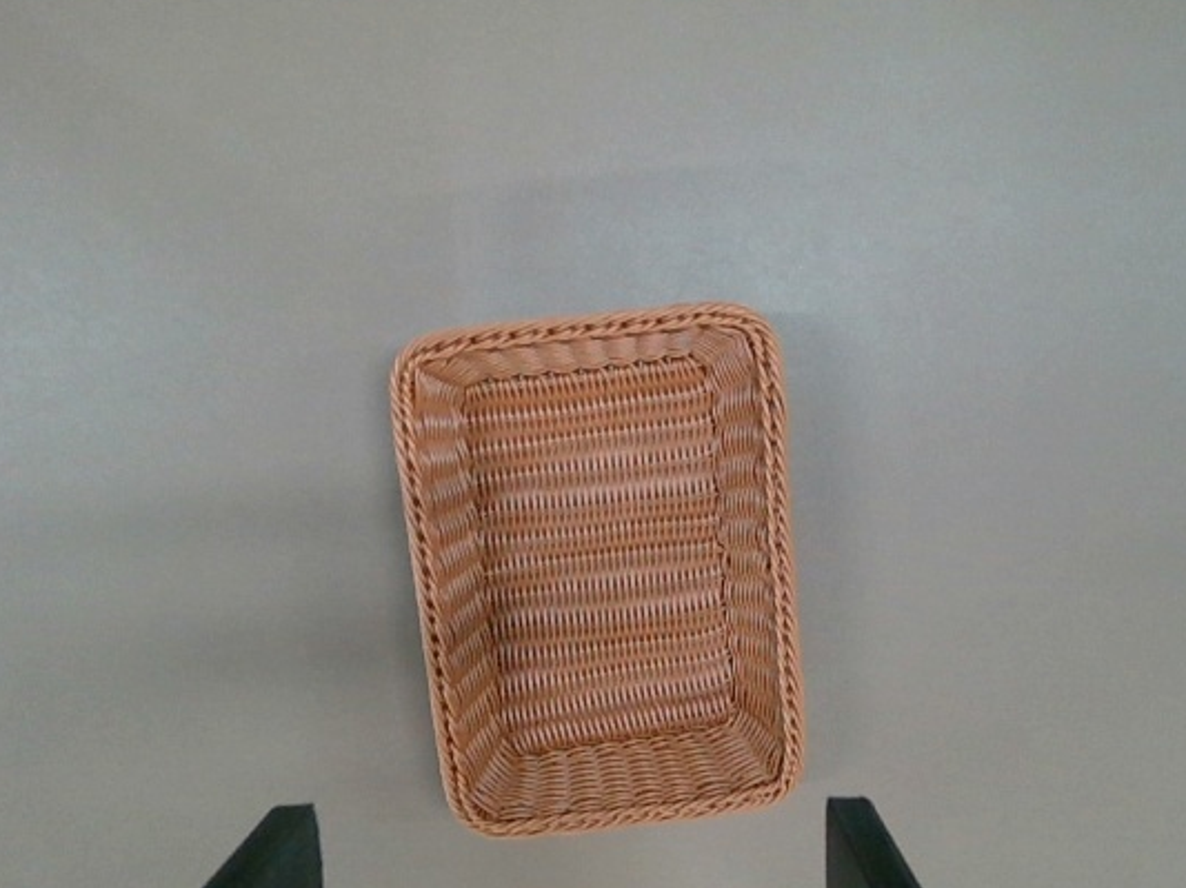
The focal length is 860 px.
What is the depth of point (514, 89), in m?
0.563
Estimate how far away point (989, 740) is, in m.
0.651
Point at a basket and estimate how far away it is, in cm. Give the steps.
Location: (594, 482)
Opposite edges: (579, 318), (630, 822)
Apparent span = sqrt((630 - 579)**2 + (822 - 318)**2) = 507 px
Physical span ~ 34.0 cm
Depth = focal length * physical span / apparent span = 860 * 34.0 / 507 = 57.7 cm
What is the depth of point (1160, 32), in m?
0.570
